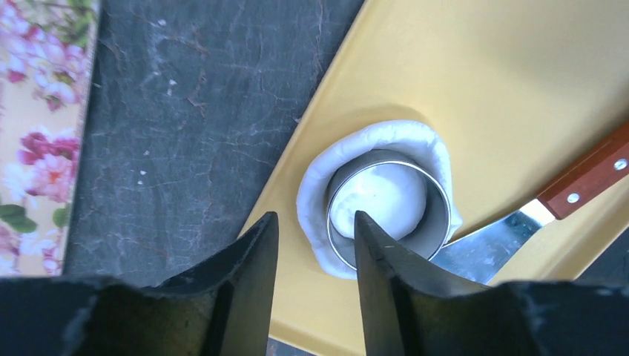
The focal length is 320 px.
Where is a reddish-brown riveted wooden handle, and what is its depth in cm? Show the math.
Pixel: (599, 168)
Edge pixels: (580, 156), (605, 188)
Span in the image = √((605 − 580)² + (188 − 156)²) = 41 px
Real span ≈ 2.4 cm
Depth = focal length × real span ÷ span in the image = 320 × 2.4 ÷ 41 = 18.7 cm
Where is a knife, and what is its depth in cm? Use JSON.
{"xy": [472, 257], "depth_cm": 22.7}
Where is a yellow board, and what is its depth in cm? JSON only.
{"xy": [505, 70], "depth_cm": 18.5}
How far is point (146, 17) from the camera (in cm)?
17.1
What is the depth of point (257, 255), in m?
0.095
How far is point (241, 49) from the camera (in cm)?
17.8
